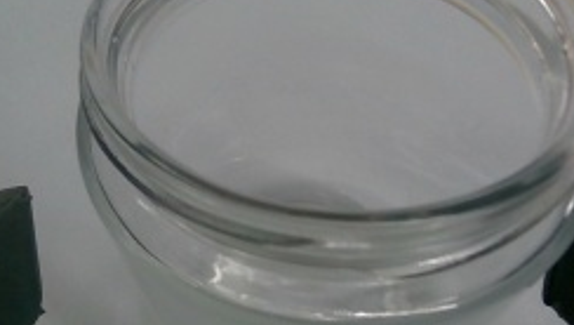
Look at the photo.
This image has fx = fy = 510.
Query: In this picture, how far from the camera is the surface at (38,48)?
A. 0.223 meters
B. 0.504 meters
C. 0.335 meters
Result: A.
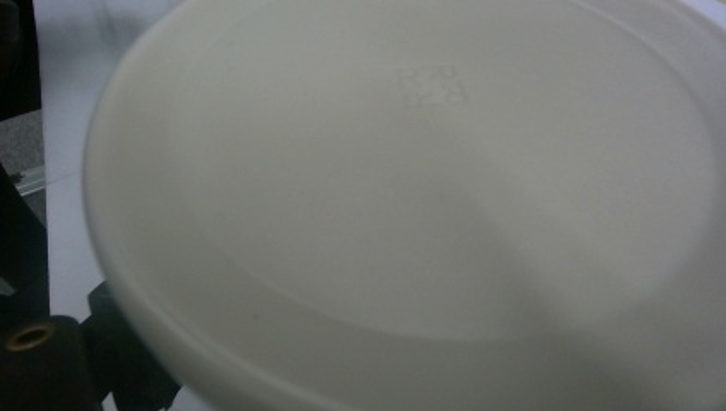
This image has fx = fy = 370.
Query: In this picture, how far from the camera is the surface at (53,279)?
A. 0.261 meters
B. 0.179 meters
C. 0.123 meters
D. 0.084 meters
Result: B.
